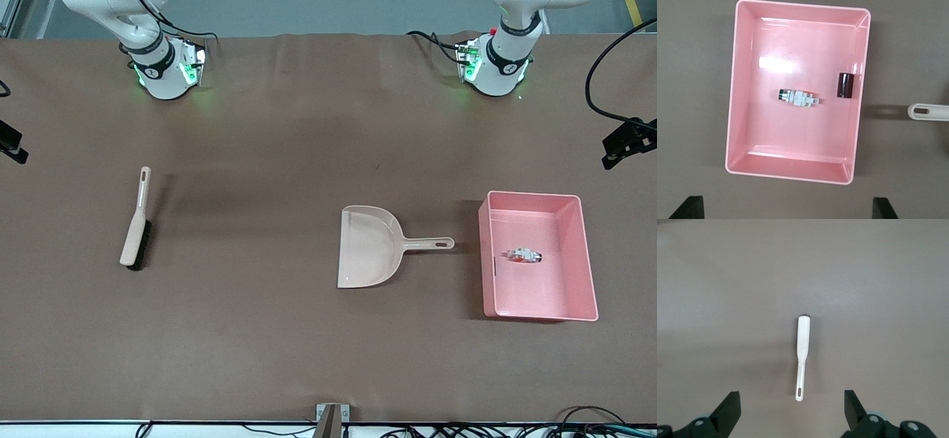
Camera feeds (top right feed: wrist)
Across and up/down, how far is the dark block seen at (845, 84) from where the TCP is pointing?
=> 0.091 m right, 0.068 m up
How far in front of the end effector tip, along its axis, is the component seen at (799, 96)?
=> 0.434 m
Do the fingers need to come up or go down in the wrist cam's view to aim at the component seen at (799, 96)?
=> up
